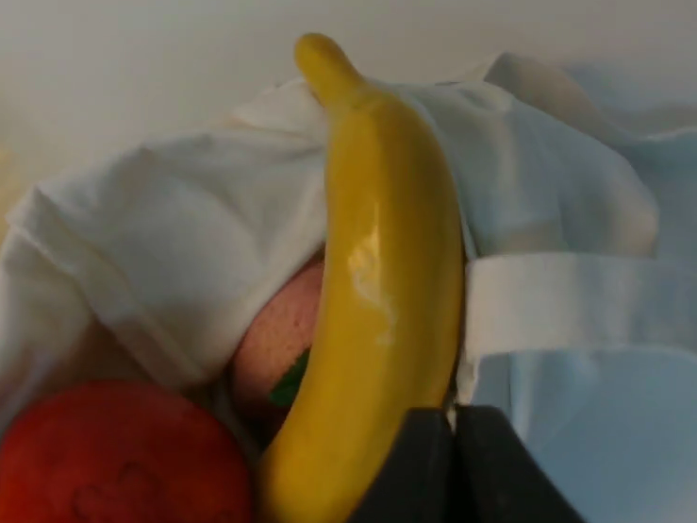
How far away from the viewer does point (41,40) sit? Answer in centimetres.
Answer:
About 38.4 cm
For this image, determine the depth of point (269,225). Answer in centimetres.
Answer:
About 29.5 cm
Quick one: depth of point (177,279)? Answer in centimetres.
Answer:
About 29.3 cm
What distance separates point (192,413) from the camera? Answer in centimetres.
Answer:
About 26.1 cm
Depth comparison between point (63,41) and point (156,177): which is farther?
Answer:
Point (63,41)
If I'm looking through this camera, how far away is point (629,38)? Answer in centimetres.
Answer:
About 37.8 cm
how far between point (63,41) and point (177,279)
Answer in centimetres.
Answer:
About 15.3 cm
